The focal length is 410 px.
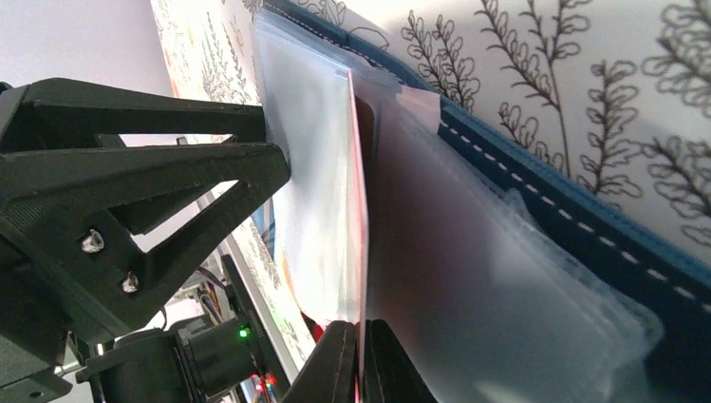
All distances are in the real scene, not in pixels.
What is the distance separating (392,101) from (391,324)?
0.216ft

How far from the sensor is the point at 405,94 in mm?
85

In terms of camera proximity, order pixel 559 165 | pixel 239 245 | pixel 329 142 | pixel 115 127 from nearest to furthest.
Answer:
pixel 559 165, pixel 329 142, pixel 115 127, pixel 239 245

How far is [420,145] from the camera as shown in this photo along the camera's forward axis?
8.5 centimetres

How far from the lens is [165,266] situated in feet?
0.458

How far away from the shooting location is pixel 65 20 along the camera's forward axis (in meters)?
0.418

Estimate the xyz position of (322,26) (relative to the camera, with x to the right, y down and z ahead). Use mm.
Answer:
(-10, -50, 116)

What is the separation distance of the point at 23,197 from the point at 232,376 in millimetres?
341

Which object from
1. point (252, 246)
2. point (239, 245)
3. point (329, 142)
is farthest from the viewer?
point (239, 245)

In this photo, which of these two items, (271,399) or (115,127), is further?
(271,399)

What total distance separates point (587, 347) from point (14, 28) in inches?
21.39

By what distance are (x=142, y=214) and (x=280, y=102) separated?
77 millimetres

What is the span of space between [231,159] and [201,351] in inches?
12.58

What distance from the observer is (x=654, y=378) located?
60 millimetres

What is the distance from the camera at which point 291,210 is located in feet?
0.532

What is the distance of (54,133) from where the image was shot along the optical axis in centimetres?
13.8

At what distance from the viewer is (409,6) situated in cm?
8.2

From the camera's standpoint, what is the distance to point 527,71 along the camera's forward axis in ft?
0.209

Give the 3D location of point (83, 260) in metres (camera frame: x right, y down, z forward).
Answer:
(-0.078, 0.017, 0.116)

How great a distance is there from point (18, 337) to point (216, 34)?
0.175m

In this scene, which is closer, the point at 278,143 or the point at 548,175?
the point at 548,175

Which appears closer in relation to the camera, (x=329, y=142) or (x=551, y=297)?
(x=551, y=297)

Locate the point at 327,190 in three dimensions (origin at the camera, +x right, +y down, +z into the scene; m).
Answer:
(-0.009, -0.004, 0.129)
